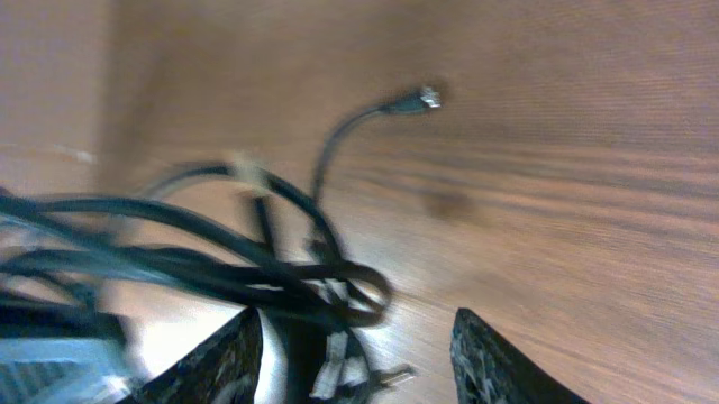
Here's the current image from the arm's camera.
Looking down from my wrist, is the plug off to my left?
[A] Yes
[B] No

[B]

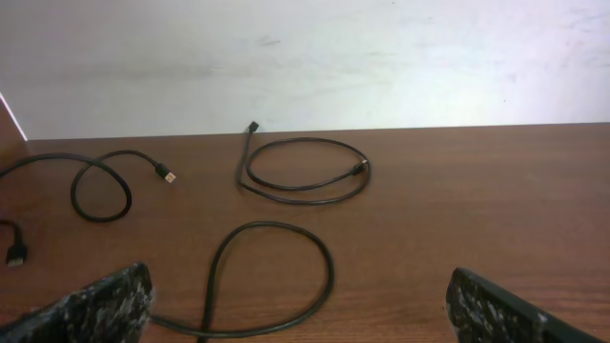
Looking down from my wrist, is the plug seen at (162, 170) off to my left?
[A] Yes
[B] No

[A]

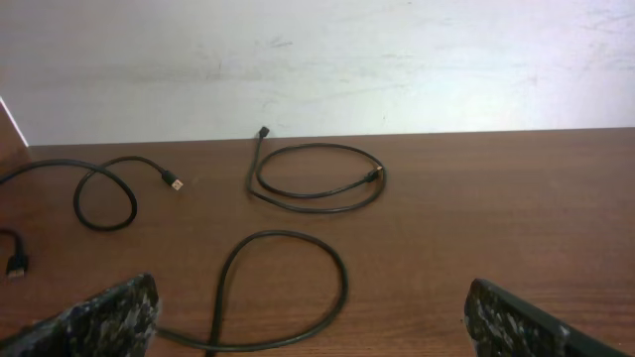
Looking down from my wrist, is the plug seen at (169, 177) off to my left?
[A] No
[B] Yes

[B]

